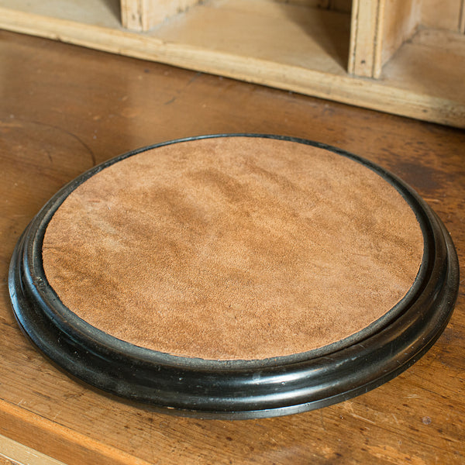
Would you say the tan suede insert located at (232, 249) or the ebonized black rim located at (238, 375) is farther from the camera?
the tan suede insert

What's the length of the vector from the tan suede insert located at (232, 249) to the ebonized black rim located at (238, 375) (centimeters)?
12.8 cm

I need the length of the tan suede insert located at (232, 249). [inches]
11.3 in

